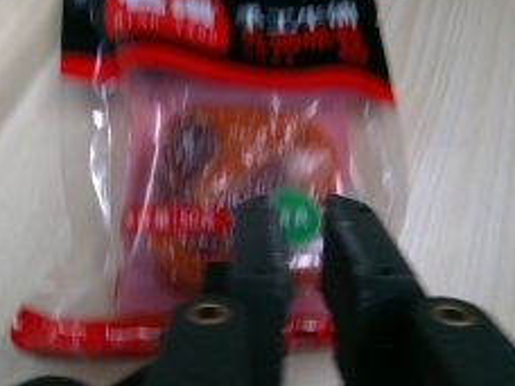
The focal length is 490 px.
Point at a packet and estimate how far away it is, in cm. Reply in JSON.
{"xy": [227, 66], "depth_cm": 15.8}
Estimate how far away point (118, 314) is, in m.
0.129
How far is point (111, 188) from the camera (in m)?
0.154
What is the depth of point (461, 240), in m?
0.166
